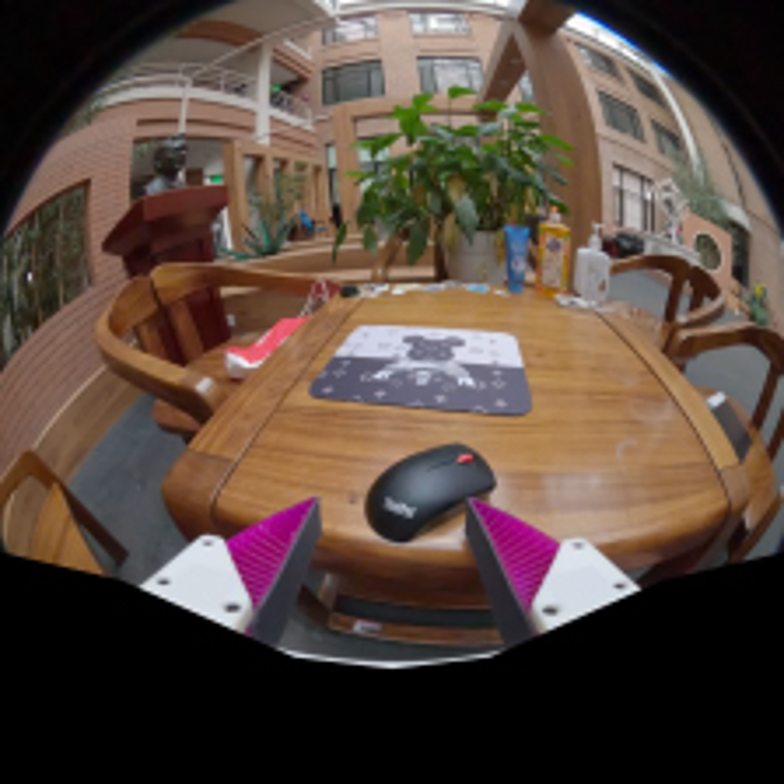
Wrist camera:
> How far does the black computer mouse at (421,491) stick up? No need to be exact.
28 mm
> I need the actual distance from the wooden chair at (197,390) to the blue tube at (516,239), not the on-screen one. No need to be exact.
699 mm
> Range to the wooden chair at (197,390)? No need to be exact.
413 mm
